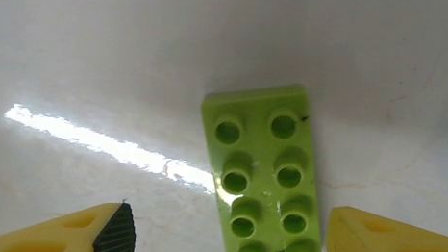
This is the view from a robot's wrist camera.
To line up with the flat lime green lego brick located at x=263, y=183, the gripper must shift right.
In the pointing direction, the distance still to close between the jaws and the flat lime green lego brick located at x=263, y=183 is 22 mm.
